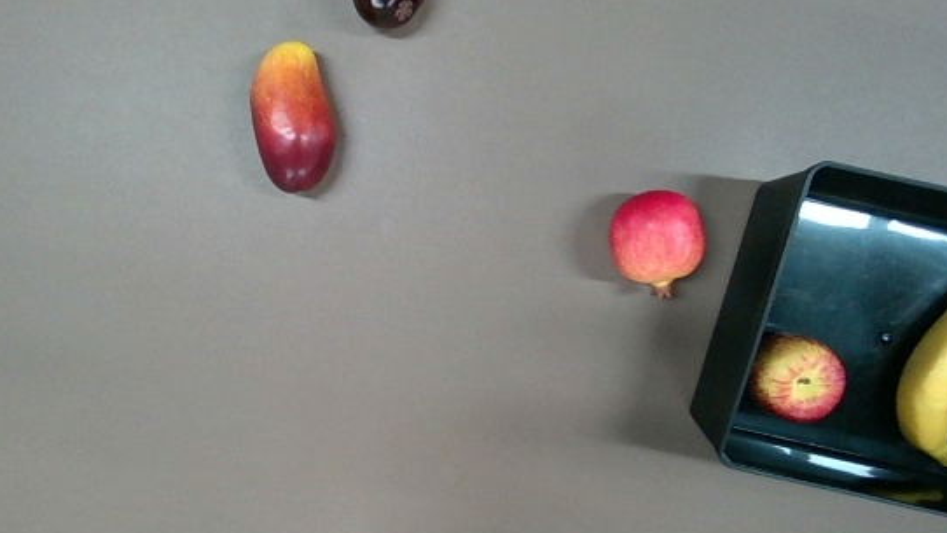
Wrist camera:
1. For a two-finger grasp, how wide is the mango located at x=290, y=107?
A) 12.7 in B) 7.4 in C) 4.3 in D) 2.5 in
D
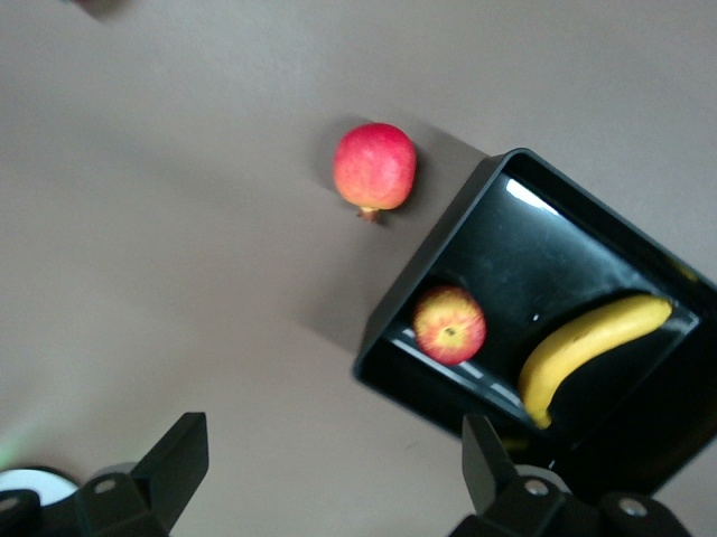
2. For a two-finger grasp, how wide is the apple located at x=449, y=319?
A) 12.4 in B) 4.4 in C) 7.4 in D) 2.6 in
D
